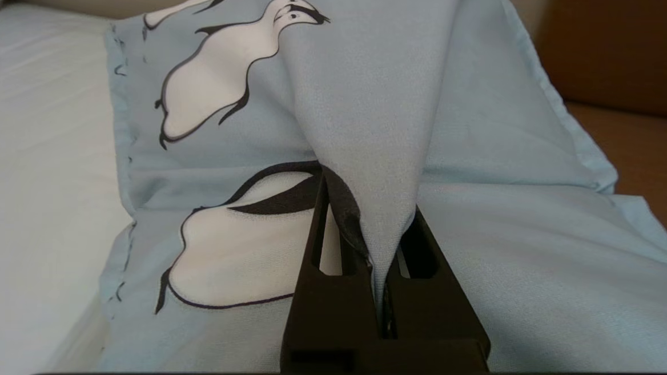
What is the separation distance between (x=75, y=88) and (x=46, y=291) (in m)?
0.504

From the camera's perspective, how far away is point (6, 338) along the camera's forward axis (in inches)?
22.39

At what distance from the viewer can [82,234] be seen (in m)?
0.641

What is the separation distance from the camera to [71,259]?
0.620 meters

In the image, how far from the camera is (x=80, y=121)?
796mm

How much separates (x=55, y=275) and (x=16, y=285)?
6.8 cm

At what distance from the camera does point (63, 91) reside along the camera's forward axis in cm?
86.6

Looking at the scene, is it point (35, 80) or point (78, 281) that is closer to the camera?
point (78, 281)

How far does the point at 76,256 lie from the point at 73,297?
0.225ft

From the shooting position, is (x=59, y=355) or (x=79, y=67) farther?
(x=79, y=67)

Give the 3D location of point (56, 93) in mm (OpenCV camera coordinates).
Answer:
(-660, -224, 870)

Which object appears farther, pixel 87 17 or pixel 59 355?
pixel 87 17

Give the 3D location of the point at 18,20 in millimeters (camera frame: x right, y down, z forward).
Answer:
(-946, -501, 1096)

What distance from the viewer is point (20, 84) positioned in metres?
0.923

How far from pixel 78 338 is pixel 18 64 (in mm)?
815

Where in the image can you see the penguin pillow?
[368, 89]

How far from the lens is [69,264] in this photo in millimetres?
616

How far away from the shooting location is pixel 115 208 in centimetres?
65.6
